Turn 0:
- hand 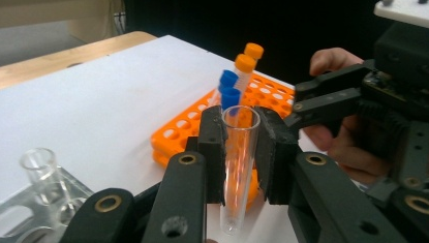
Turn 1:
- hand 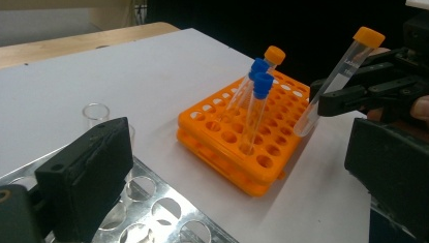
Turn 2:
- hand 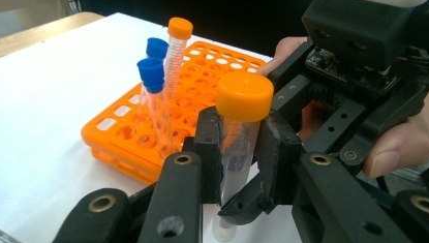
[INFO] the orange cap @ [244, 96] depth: 0.076 m.
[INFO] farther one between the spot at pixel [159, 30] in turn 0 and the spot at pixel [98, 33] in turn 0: The spot at pixel [98, 33] in turn 0.
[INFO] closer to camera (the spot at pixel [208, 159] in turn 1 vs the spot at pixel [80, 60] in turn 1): The spot at pixel [208, 159] in turn 1.
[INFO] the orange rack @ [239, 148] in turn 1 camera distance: 0.232 m.
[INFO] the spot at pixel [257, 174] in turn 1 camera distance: 0.215 m.
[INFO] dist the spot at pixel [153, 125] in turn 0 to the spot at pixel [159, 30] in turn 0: 1.246 m.
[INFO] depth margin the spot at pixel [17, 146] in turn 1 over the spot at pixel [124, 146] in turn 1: 0.143 m.
